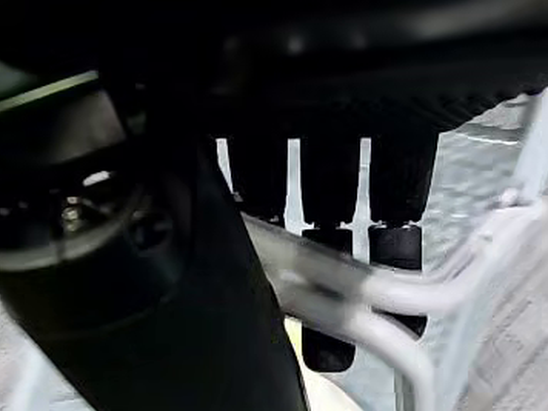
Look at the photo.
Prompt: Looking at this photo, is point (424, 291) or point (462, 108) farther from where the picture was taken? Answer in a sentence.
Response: Of point (424, 291) and point (462, 108), the more remote from the camera is point (424, 291).

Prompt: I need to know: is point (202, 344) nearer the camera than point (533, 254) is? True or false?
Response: True.

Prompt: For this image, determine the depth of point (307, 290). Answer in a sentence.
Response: From the look of it, point (307, 290) is 0.10 m from the camera.

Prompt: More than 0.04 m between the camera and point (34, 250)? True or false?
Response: True.

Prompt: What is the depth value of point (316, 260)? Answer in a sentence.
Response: The distance between the camera and point (316, 260) comes out to 0.10 m.

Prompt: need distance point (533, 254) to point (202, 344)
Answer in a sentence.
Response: The direct distance between point (533, 254) and point (202, 344) works out to 0.72 m.

